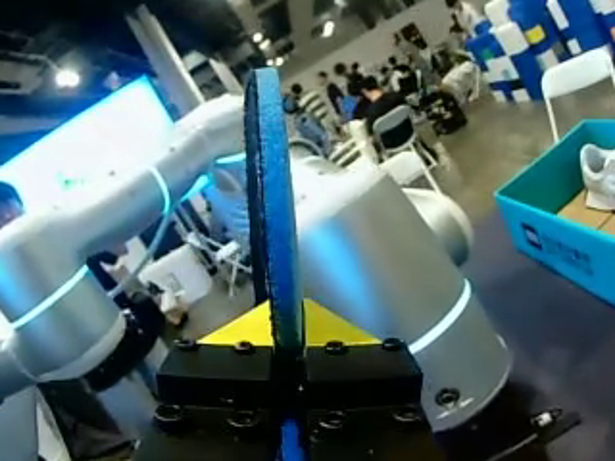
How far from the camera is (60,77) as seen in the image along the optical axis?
15.715 feet

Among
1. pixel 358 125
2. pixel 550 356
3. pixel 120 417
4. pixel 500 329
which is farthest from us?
pixel 358 125

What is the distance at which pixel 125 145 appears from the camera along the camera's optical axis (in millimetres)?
1790

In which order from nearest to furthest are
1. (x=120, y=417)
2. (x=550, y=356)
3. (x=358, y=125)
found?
(x=550, y=356)
(x=120, y=417)
(x=358, y=125)

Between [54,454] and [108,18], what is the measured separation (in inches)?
217.80

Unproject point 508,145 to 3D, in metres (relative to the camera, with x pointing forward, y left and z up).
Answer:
(3.332, -1.852, 0.713)

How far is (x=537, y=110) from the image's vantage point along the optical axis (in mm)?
3503

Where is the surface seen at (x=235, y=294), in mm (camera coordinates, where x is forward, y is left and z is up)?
(4103, 730, -677)

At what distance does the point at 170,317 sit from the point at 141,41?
398.6cm

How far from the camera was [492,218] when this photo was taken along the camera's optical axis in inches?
37.99

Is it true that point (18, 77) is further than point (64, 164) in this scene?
Yes

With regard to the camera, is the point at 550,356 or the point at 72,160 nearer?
the point at 550,356

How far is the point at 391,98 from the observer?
156.04 inches

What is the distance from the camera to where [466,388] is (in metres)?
0.235

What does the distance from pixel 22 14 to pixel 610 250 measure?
5.764 m

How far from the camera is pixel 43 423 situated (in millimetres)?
2372

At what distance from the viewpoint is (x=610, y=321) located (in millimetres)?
469

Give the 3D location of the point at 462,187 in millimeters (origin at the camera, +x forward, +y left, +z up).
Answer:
(3262, -1318, 331)

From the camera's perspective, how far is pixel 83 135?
171.2cm

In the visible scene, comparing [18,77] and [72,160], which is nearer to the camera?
[72,160]

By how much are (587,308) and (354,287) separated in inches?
20.40

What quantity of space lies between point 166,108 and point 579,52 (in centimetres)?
376.0

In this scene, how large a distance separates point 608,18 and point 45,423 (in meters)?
5.697
